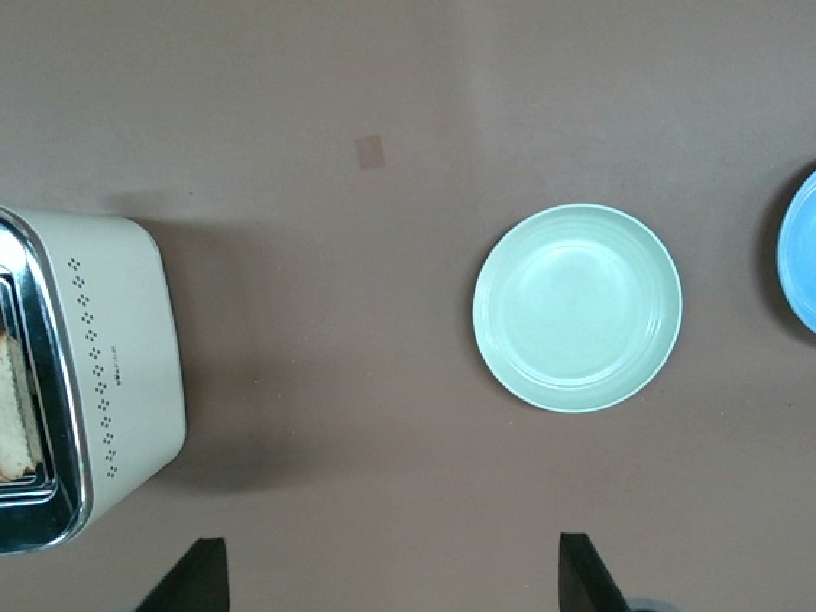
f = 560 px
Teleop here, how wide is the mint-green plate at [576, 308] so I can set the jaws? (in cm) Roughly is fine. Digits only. 20
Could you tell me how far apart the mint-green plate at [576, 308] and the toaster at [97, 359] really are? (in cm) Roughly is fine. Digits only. 41
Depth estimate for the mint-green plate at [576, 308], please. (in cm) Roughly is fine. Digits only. 55
